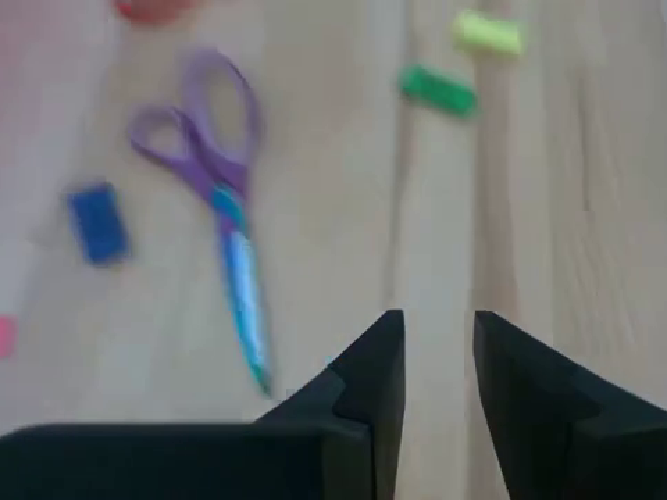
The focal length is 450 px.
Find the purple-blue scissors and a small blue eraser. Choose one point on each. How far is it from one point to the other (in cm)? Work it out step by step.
Purple-blue scissors: pixel (213, 167), depth ≈ 25.3 cm
Small blue eraser: pixel (99, 228), depth ≈ 23.8 cm
Difference in the image plane ≈ 6.6 cm
Depth difference = 25.3 − 23.8 = 1.5 cm
Distance = √(difference in the image plane² + depth difference²) = √(6.6² + 1.5²) = 6.8 cm
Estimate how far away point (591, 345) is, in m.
0.242
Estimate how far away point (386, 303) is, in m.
0.241
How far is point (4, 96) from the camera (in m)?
0.267
